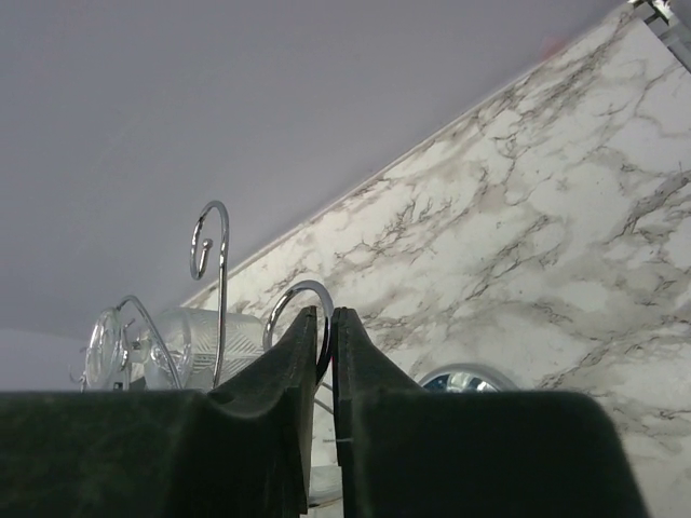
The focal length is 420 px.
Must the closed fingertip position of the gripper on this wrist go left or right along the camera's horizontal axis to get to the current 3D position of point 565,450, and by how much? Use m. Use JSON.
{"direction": "right", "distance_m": 0.021}

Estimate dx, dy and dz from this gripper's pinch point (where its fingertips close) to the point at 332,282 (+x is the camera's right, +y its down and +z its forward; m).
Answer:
(-0.020, 0.011, 0.490)

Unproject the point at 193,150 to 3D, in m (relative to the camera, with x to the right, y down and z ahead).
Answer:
(-0.206, -0.149, 0.561)

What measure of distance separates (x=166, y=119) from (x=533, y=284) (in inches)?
18.32

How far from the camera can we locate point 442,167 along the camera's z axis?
56.8 centimetres

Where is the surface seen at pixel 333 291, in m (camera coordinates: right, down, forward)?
(-0.023, 0.044, 0.632)

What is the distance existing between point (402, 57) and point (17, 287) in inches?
30.61

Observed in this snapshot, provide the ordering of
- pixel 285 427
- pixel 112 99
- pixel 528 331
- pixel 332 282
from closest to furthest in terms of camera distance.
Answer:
1. pixel 285 427
2. pixel 528 331
3. pixel 112 99
4. pixel 332 282

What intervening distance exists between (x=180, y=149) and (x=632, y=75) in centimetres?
53.5

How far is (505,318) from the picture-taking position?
1.491 ft

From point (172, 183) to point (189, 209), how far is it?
0.208 ft

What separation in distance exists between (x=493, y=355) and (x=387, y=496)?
457mm

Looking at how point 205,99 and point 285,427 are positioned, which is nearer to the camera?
point 285,427

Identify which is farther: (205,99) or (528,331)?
(205,99)

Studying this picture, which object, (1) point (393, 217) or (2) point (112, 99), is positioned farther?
(1) point (393, 217)

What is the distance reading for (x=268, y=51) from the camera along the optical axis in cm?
45.7

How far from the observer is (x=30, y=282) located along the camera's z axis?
0.76m

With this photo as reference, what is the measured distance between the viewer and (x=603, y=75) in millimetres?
461

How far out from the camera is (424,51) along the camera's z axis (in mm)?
487

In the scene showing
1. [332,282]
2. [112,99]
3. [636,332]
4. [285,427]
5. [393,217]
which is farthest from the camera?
[332,282]

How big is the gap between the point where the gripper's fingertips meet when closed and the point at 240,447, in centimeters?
10.1

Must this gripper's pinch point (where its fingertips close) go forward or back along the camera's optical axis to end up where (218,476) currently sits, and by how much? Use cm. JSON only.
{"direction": "back", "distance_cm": 10.1}

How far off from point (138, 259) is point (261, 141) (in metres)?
0.36

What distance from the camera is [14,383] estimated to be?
0.85 meters

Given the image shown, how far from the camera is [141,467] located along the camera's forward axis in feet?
0.11

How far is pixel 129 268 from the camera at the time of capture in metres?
0.77

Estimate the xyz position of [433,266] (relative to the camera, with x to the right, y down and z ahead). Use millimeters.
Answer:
(106, 5, 532)
